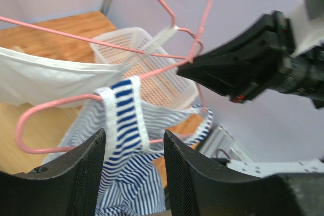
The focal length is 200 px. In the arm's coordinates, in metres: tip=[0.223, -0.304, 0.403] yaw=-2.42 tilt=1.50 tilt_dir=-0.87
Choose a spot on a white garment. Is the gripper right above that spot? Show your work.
White garment: pixel (30, 77)
Going straight down, the gripper lands at: (68, 209)
Error right in the picture ≈ -0.114 m
Error up in the picture ≈ 0.127 m
Picture right, in the arm's axes = (cos(yaw), sin(yaw)) = (cos(-2.42), sin(-2.42)) = (-0.751, -0.661)
Picture up, in the arm's axes = (-sin(yaw), cos(yaw)) = (0.661, -0.751)
Move = error right · picture right + error up · picture up = -0.114 · (-0.751, -0.661) + 0.127 · (0.661, -0.751) = (0.170, -0.020) m
Goal = tip + move = (0.223, -0.304) + (0.170, -0.020) = (0.393, -0.324) m
Length of the move = √(0.170² + (-0.020)²) = 0.171 m
Lined up (within 0.02 m)? 0.171 ≥ 0.02, so no
